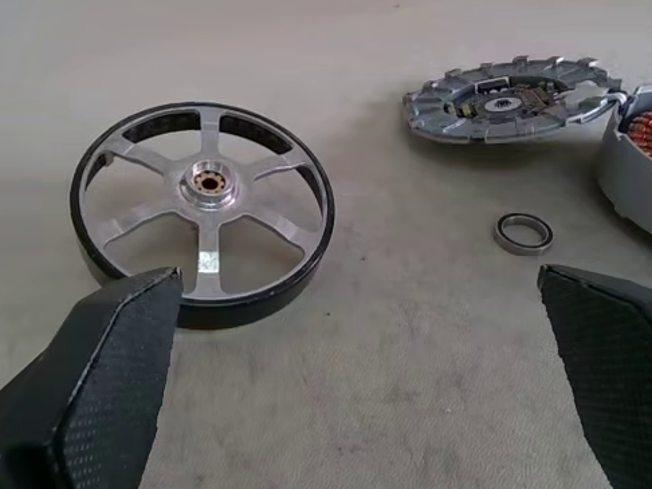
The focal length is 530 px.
Looking through the camera, the surface at (82,335) is about 0.07 m away.
Measured from the camera, the lid at pixel (511,102) is 0.23 m away.
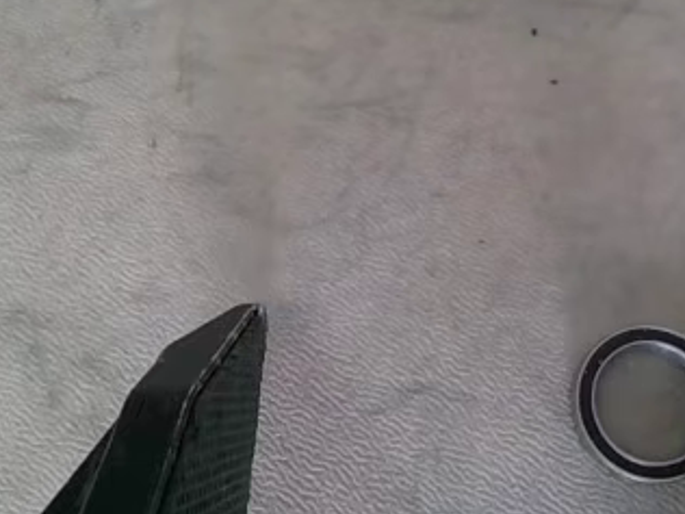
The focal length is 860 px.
Looking through the camera, the surface at (202,423) is about 0.08 m away.
Measured from the camera, the surface at (610,326) is 0.11 m away.
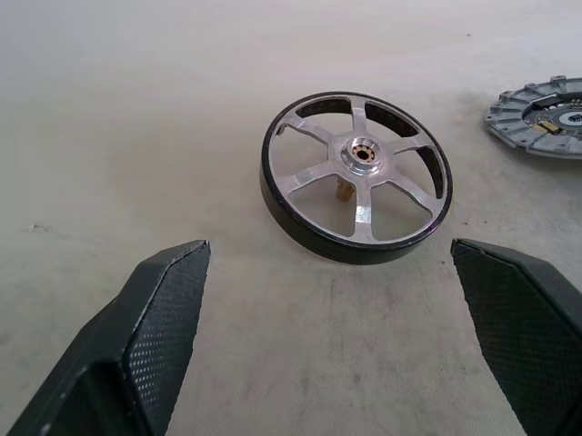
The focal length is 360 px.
Looking through the camera, the spoked rotor at pixel (356,175) is about 0.14 m away.
Measured from the camera, the surface at (337,194) is 0.16 m away.
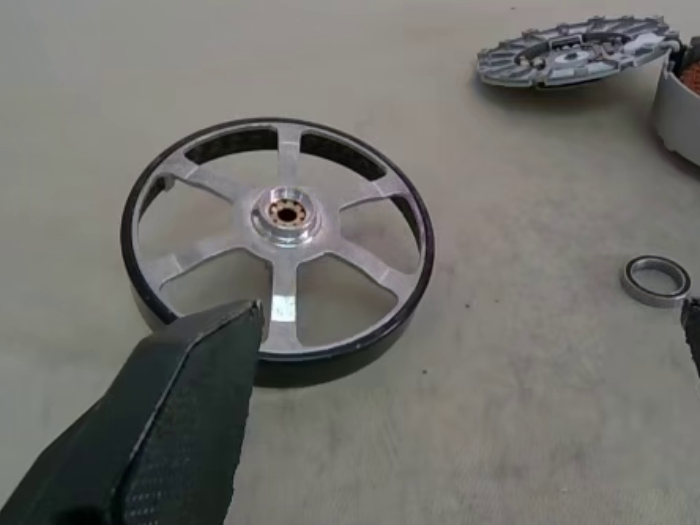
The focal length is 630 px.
Looking through the camera, the surface at (382,464) is about 0.14 m away.
Measured from the camera, the surface at (631,338) is 0.16 m away.
